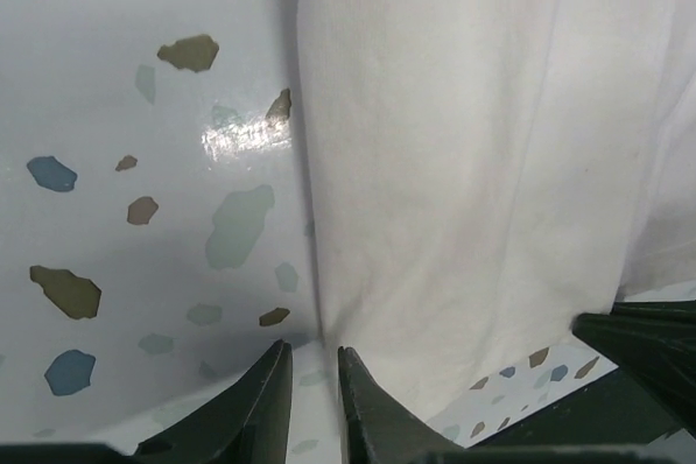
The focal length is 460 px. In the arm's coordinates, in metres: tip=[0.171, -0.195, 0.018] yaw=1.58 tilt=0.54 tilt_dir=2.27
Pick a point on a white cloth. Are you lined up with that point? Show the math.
White cloth: at (506, 142)
Spot straight below the gripper: (300, 333)
Error right in the picture ≈ 0.069 m
Error up in the picture ≈ 0.061 m
Picture right, in the arm's axes = (cos(yaw), sin(yaw)) = (cos(1.58), sin(1.58)) = (-0.009, 1.000)
Picture up, in the arm's axes = (-sin(yaw), cos(yaw)) = (-1.000, -0.009)
Move = error right × picture right + error up × picture up = 0.069 × (-0.009, 1.000) + 0.061 × (-1.000, -0.009) = (-0.062, 0.068) m
Goal = tip + move = (0.171, -0.195) + (-0.062, 0.068) = (0.109, -0.127) m
Length of the move = √((-0.062)² + 0.068²) = 0.092 m
Lined up (within 0.02 m)? 0.092 ≥ 0.02, so no
